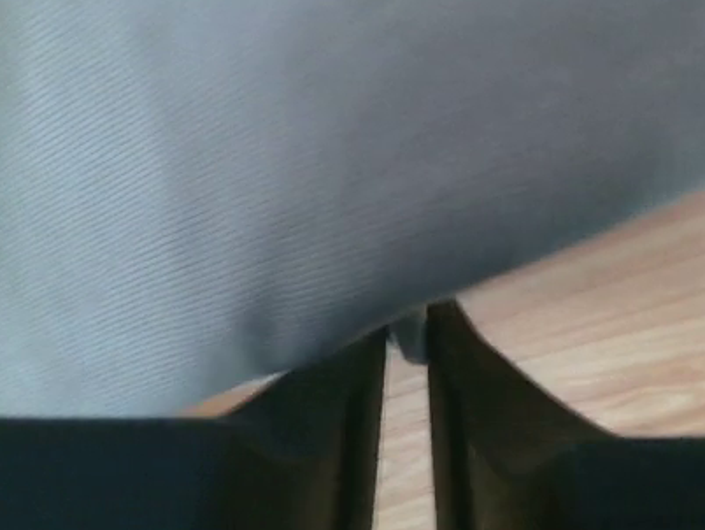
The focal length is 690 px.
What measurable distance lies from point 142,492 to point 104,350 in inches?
4.88

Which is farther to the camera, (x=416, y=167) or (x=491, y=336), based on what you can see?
(x=491, y=336)

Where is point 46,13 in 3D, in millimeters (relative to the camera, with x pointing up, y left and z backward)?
(45, 55, -124)

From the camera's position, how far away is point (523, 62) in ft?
0.372

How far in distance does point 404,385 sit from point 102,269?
0.249 ft

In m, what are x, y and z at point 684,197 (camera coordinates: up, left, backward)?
(0.014, -0.068, -0.133)

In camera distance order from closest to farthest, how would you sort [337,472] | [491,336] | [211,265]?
[337,472], [211,265], [491,336]

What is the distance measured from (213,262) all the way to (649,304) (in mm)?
94

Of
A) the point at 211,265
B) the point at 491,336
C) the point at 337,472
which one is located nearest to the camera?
the point at 337,472

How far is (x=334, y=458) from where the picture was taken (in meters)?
0.067

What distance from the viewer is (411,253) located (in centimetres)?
12.5

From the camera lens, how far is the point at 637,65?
11.2 centimetres

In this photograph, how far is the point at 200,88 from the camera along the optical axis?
123mm

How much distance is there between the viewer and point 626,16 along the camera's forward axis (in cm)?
10.9

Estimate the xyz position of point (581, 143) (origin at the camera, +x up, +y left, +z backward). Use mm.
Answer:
(21, -40, -117)

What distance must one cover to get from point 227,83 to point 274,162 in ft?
0.053

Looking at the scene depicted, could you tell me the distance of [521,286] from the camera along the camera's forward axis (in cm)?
15.0

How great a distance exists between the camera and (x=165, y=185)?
0.428 feet

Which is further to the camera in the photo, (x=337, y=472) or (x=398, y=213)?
(x=398, y=213)

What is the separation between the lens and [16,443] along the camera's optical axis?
0.114 feet

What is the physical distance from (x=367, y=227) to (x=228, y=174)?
2.7 cm

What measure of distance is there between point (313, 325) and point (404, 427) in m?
0.060

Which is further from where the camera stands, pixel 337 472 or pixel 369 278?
pixel 369 278
